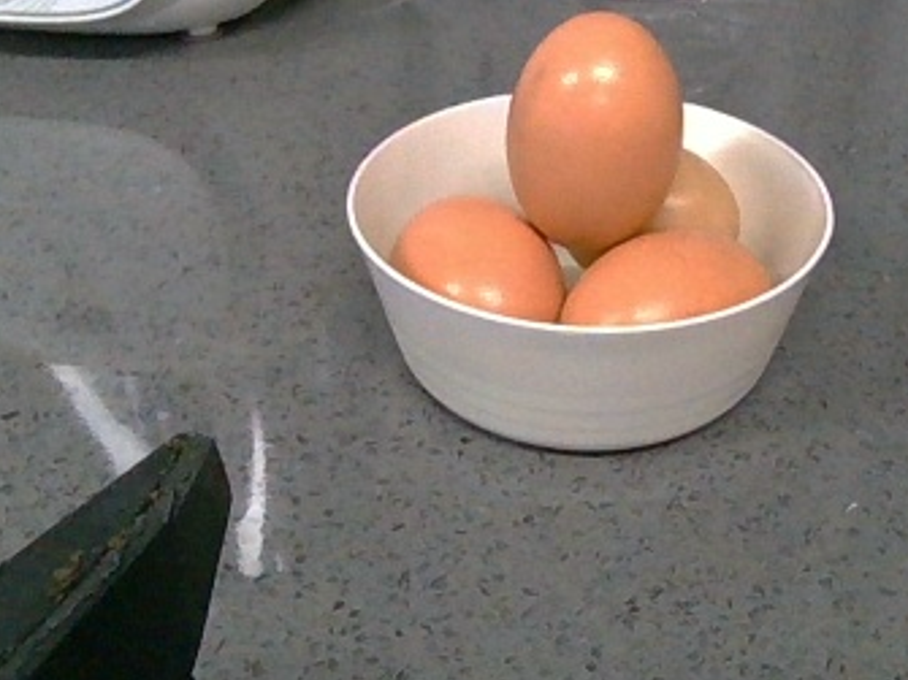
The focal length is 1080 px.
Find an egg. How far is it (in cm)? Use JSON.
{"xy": [462, 247], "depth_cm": 25.9}
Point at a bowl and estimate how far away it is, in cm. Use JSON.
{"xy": [540, 383], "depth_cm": 23.6}
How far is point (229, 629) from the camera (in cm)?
21.1
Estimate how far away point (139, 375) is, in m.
0.281
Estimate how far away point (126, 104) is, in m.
0.428
